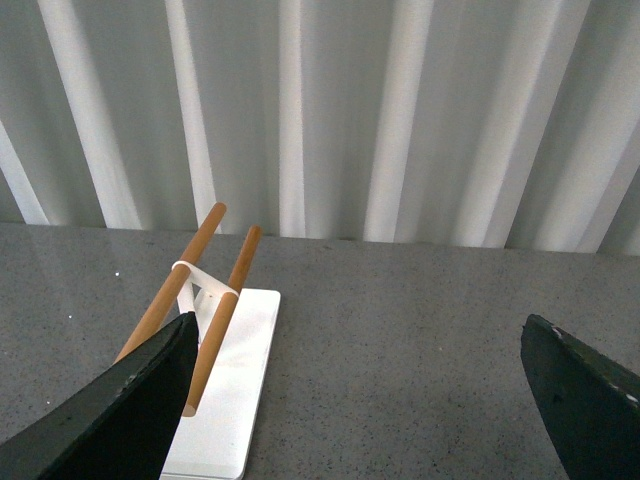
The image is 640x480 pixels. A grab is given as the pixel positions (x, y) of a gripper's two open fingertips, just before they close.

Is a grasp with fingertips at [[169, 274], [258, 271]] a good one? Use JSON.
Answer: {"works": true}

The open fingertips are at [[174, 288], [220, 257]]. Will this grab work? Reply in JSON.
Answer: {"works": false, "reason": "finger_hits_object"}

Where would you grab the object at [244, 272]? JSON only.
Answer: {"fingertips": [[170, 266], [228, 277]]}

